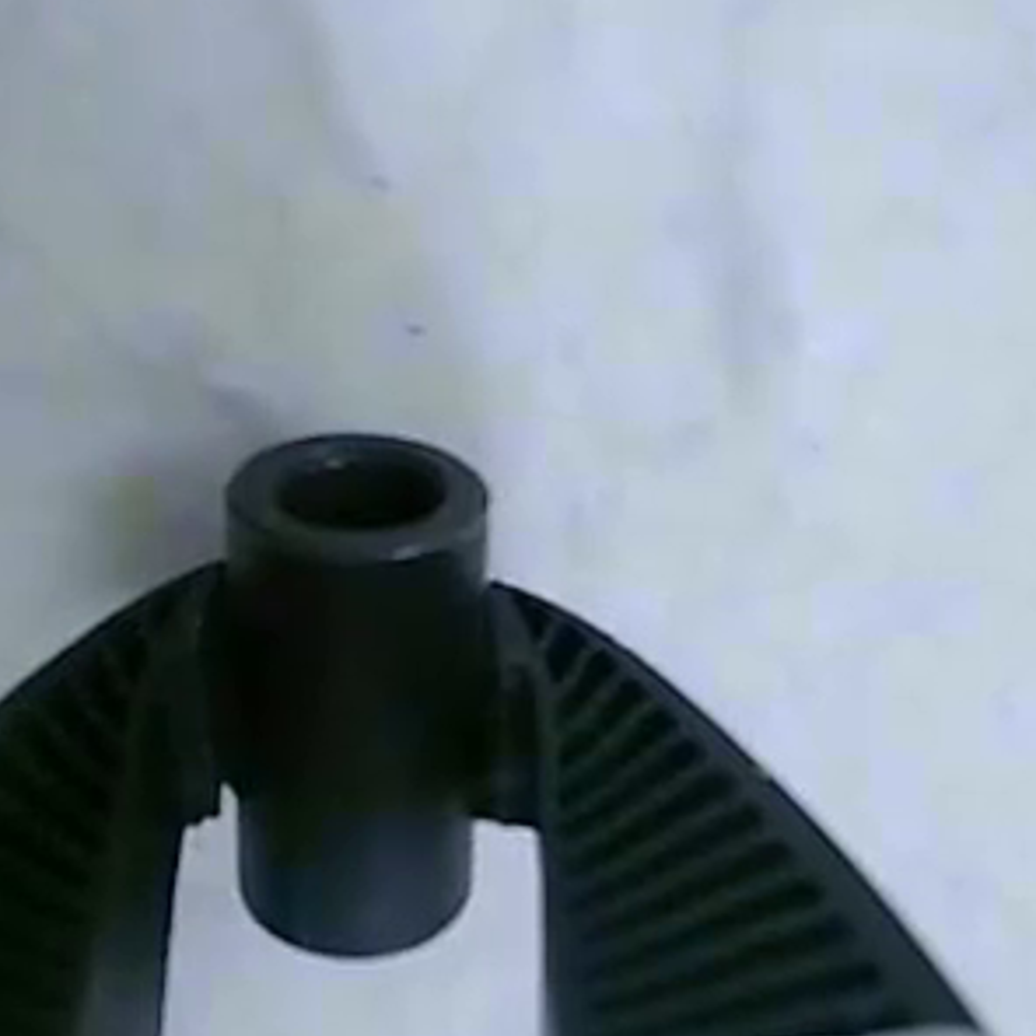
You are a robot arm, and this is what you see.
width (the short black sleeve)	0.8in.
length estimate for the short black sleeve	1.6in.
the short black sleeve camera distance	4.7in.
